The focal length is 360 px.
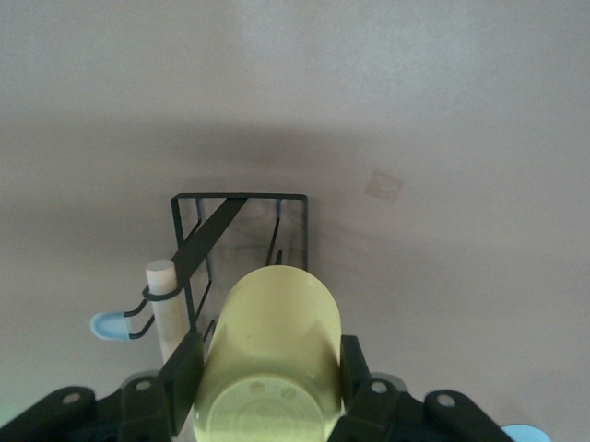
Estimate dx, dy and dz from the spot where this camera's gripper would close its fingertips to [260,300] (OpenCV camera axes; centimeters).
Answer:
(-0.6, -2.3, 0.3)

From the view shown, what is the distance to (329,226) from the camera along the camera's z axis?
34.5 cm

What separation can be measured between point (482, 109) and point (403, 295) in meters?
0.188

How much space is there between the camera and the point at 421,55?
0.285 metres

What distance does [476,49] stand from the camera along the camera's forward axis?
11.03 inches

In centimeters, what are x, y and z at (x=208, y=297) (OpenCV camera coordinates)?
(-9.6, 8.2, 38.7)

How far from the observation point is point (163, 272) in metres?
0.175

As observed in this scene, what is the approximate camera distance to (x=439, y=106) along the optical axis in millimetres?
297

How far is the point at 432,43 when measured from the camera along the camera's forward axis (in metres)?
0.282

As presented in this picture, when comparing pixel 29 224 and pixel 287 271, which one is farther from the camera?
pixel 29 224

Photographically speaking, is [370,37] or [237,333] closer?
[237,333]

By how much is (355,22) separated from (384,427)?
28.6 cm

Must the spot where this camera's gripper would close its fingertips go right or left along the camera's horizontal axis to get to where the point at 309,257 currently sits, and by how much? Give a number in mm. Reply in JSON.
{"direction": "right", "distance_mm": 23}

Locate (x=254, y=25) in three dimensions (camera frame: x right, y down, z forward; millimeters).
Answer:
(-35, -161, 289)

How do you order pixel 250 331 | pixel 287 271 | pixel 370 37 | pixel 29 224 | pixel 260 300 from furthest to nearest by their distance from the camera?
pixel 29 224, pixel 370 37, pixel 287 271, pixel 260 300, pixel 250 331

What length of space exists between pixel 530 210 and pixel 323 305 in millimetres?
249

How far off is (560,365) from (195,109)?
0.450m

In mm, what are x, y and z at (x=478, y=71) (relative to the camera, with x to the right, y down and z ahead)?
(147, -122, 285)

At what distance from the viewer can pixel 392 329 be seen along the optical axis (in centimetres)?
37.8

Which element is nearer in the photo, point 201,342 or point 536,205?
point 201,342

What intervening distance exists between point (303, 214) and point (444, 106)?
154 millimetres

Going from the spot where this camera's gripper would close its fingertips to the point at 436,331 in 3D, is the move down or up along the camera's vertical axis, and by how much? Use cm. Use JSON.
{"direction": "down", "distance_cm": 5.5}

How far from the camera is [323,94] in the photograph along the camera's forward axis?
30.3 cm

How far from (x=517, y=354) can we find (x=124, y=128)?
45.8 centimetres

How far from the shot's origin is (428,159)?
1.029ft

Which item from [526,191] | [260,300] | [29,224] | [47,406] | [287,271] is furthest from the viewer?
[29,224]

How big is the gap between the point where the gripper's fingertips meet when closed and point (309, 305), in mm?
27
